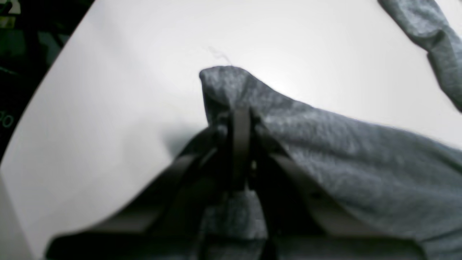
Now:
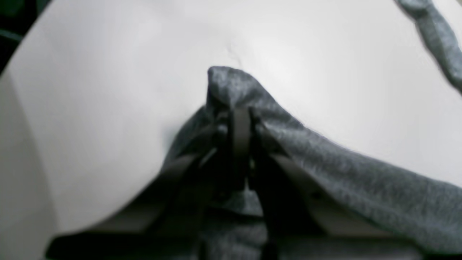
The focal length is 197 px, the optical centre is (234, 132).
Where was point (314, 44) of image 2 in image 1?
[319, 99]
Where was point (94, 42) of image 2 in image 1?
[88, 123]
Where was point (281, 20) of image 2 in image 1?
[282, 75]
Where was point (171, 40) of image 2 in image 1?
[165, 112]
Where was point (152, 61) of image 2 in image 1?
[145, 139]
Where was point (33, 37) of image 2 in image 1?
[30, 123]
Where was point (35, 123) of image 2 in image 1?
[31, 216]
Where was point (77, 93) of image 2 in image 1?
[71, 181]
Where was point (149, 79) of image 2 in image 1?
[142, 159]
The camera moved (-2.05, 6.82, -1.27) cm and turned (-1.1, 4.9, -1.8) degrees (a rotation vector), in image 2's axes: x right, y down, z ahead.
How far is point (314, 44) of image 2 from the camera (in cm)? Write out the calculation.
Same point in image 1: (319, 99)
Lens distortion: small
Corrected for the turn = (319, 99) rotated by (1.1, -4.9, 1.8) degrees = (301, 99)
Shift in y = 99 - 44 = 55 px
Pixels from centre = 99 - 132 = -33 px
Depth = (focal length × move down - pixels from centre × move ahead) / shift = (197 × 6.82 - (-33) × (-1.27)) / 55 = (1343.54 - 41.91) / 55 = 1301.63 / 55 = 23.7 cm
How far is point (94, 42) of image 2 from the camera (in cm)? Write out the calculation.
Same point in image 1: (88, 123)
Lens distortion: small
Corrected for the turn = (88, 123) rotated by (1.1, -4.9, 1.8) degrees = (60, 113)
Shift in y = 113 - 42 = 71 px
Pixels from centre = 113 - 132 = -19 px
Depth = (focal length × move down - pixels from centre × move ahead) / shift = (197 × 6.82 - (-19) × (-1.27)) / 71 = (1343.54 - 24.13) / 71 = 1319.41 / 71 = 18.6 cm
